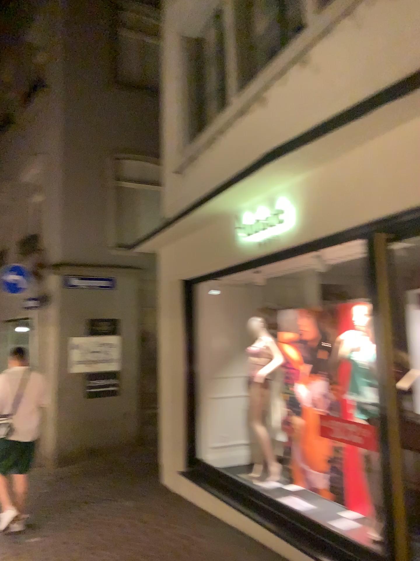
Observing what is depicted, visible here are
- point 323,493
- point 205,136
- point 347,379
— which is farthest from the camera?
point 205,136

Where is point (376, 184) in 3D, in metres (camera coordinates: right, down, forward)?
(0.99, -0.54, 2.76)

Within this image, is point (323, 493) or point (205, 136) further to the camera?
point (205, 136)

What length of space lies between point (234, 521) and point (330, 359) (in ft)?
5.48

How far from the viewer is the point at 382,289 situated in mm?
2910

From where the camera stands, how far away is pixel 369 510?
11.1 feet

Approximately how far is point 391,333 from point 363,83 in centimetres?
156

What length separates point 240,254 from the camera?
421 centimetres

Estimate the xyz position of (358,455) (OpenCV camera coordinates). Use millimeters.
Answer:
(1231, 1490, 3832)

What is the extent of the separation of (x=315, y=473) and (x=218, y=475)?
0.97 metres

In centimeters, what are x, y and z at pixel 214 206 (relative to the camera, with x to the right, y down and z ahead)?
(5, -60, 410)

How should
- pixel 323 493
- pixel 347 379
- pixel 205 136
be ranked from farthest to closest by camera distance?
pixel 205 136 → pixel 323 493 → pixel 347 379

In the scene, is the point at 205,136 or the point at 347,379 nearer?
the point at 347,379

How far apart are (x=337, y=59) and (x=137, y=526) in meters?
4.31

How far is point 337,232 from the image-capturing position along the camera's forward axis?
10.5 ft

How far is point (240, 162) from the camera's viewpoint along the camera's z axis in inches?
165

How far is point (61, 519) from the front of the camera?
475 cm

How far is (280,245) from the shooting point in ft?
12.3

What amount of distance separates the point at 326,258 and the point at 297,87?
1.29 metres

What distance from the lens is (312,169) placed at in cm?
323

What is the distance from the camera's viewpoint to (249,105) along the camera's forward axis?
4121 millimetres

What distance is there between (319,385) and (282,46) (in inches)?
122
